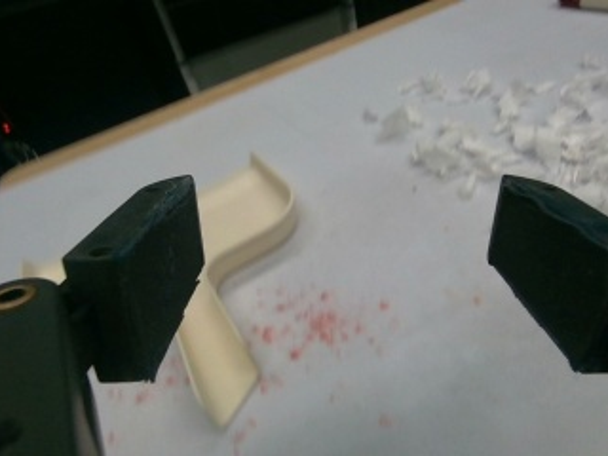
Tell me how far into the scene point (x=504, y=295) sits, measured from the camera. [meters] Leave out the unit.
0.195
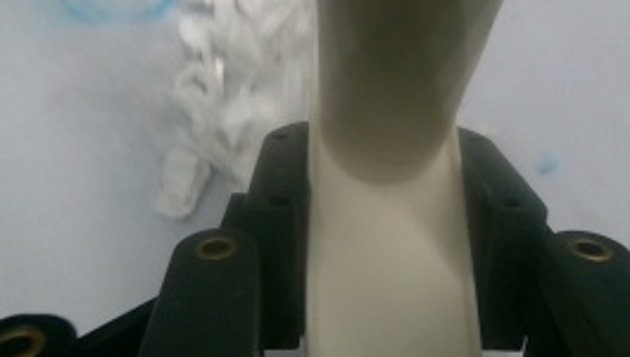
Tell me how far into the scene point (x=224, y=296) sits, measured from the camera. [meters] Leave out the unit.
0.064
